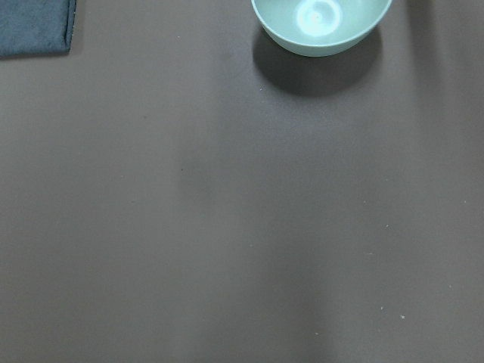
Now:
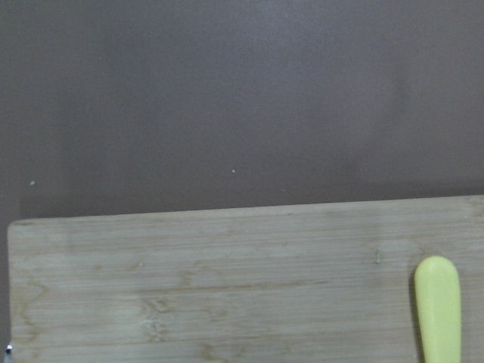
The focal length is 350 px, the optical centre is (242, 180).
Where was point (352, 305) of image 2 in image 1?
out of view
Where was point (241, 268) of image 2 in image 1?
out of view
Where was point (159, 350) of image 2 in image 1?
out of view
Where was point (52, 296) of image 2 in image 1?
out of view
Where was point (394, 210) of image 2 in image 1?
out of view
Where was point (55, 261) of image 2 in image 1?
out of view
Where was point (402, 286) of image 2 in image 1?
out of view
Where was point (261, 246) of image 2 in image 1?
out of view
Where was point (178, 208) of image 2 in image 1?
out of view
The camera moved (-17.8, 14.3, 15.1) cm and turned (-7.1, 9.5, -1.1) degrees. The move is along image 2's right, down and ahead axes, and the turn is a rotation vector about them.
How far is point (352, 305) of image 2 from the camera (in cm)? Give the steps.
In image 1: out of view, so can't triangulate
Depth ≈ 19.0 cm
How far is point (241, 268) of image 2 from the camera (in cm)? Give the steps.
In image 1: out of view, so can't triangulate
Depth ≈ 19.0 cm
